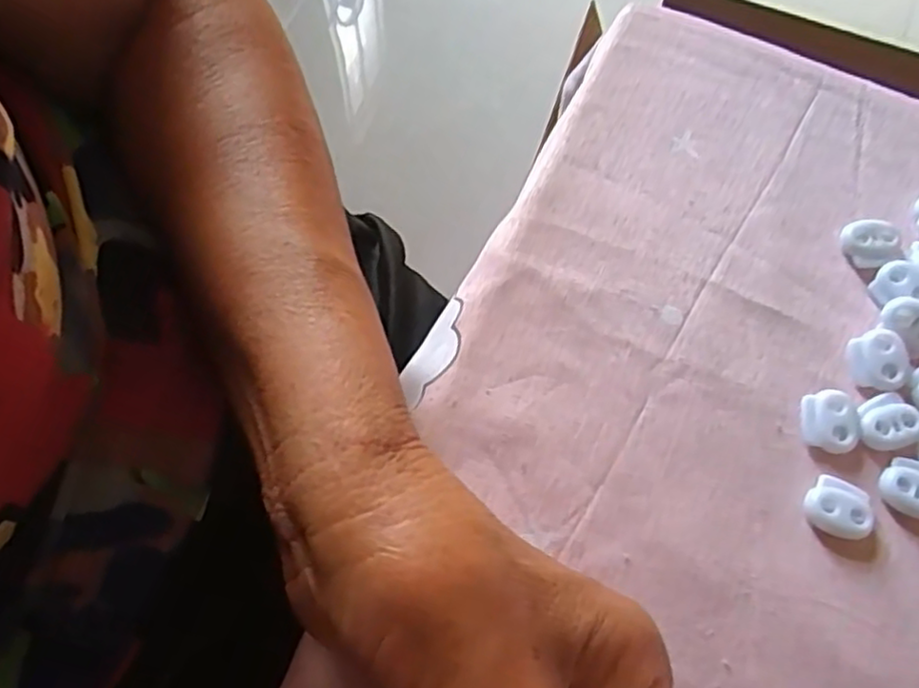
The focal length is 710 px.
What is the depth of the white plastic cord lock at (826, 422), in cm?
24.5
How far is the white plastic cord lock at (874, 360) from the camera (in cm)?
25.0
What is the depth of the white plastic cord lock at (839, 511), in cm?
23.5
